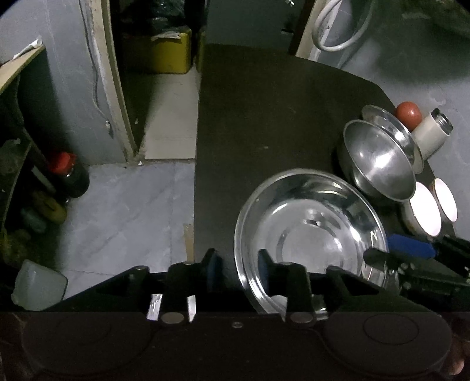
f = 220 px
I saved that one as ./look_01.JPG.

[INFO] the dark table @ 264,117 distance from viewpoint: 11.2 inches
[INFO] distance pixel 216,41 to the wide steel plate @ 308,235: 40.9 inches
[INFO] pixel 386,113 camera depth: 13.1 inches
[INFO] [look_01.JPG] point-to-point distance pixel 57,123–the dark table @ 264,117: 38.6 inches
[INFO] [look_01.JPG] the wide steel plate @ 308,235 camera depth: 8.4 inches
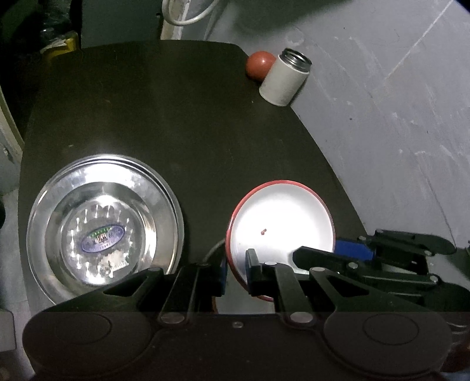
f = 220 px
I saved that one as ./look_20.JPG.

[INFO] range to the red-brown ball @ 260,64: 14.6 inches
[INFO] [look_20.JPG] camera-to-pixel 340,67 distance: 11.5 inches
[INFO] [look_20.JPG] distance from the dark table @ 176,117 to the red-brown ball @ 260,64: 8.4 inches
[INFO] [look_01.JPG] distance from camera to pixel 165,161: 43.0 inches
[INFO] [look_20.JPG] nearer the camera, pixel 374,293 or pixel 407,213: pixel 374,293
